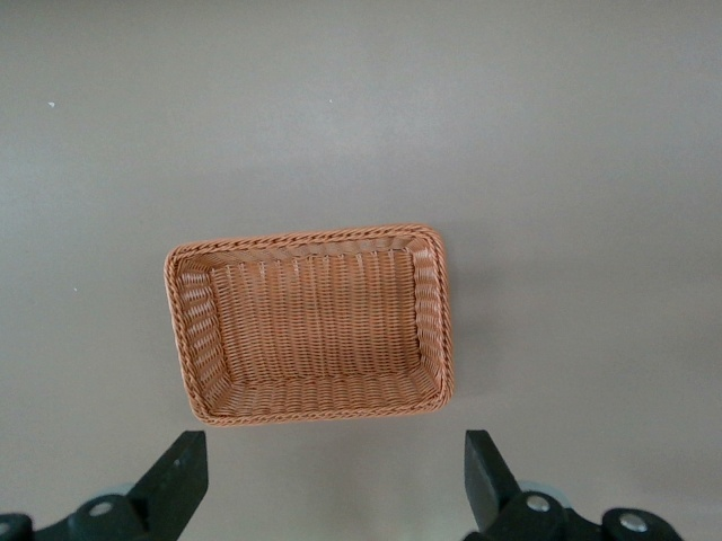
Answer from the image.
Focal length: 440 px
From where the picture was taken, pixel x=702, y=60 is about 52.3 cm away.
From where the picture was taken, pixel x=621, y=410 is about 60.7 cm away.
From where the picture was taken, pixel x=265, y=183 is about 56.2 cm away.
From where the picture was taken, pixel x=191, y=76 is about 54.0 cm away.
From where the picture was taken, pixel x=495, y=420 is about 61.5 cm away.
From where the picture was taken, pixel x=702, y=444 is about 61.4 cm away.
